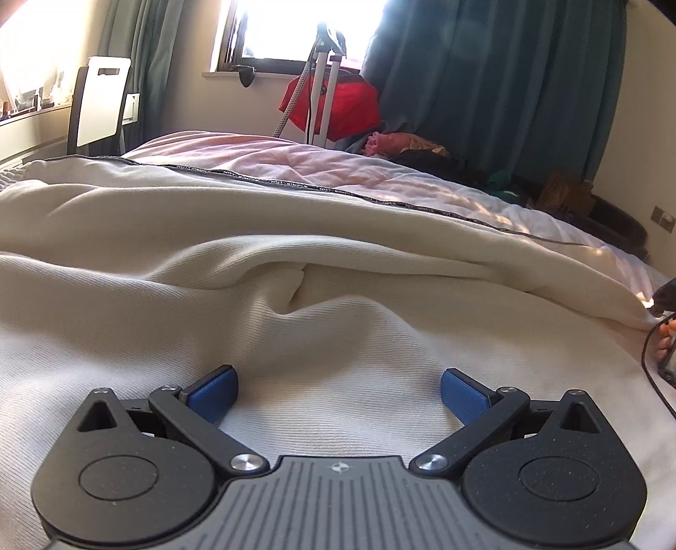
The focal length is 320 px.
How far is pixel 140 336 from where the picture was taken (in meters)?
0.124

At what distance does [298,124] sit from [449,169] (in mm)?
624

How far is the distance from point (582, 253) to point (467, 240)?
499 millimetres

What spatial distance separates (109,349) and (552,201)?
1.874 metres

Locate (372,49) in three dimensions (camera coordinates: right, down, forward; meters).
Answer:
(0.139, -1.149, 1.144)

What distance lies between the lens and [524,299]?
208 mm

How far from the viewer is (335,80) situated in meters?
1.011

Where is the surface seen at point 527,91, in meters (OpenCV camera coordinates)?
(1.002, -1.098, 1.221)

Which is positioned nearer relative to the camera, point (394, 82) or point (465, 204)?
point (465, 204)

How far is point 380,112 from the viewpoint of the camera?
131.3 centimetres

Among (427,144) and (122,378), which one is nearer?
(122,378)

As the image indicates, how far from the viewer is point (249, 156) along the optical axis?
414mm

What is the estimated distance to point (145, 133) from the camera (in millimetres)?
1326

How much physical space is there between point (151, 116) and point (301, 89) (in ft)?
3.076

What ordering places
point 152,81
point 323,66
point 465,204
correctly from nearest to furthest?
point 465,204 → point 323,66 → point 152,81

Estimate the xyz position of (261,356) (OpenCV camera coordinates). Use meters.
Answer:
(-0.037, 0.028, 0.139)

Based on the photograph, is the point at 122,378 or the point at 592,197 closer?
the point at 122,378

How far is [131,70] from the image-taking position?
848 mm

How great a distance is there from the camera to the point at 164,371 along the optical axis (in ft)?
0.392

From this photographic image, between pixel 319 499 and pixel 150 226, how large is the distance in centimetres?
19.0

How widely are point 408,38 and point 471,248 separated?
1.511 metres

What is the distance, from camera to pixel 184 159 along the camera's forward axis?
1.220 ft

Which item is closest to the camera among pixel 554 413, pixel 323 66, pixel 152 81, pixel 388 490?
pixel 388 490
